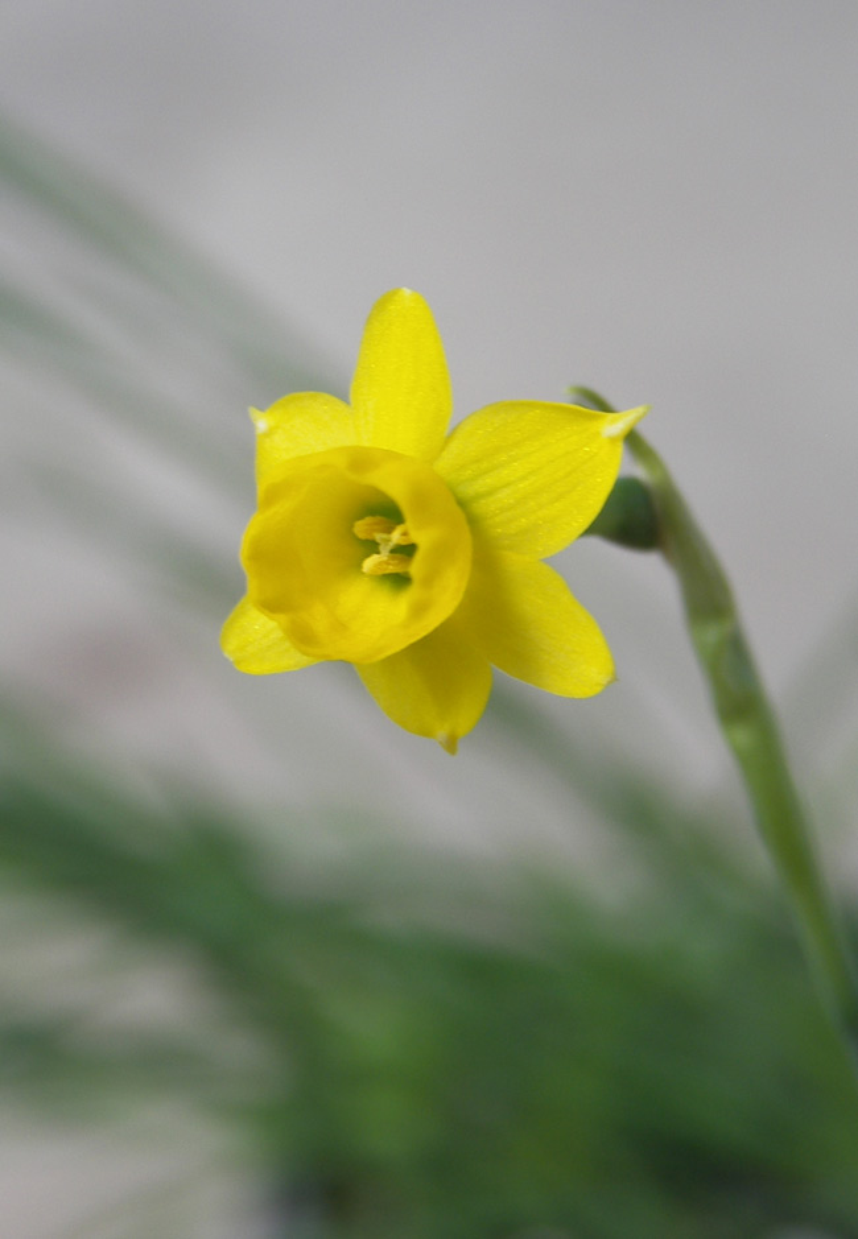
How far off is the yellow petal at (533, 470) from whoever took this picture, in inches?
4.1 inches, roughly.
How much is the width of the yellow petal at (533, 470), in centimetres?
1.0 centimetres wide.
